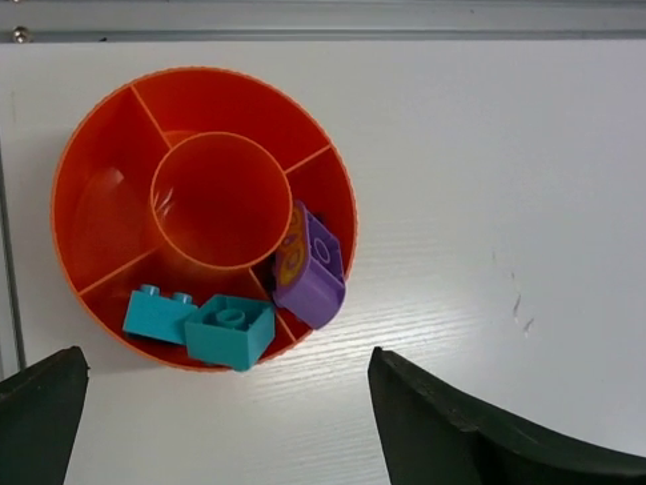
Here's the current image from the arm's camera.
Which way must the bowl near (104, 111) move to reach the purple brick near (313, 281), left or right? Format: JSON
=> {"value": "right"}
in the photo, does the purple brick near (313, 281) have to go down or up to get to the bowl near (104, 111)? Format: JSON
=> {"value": "up"}
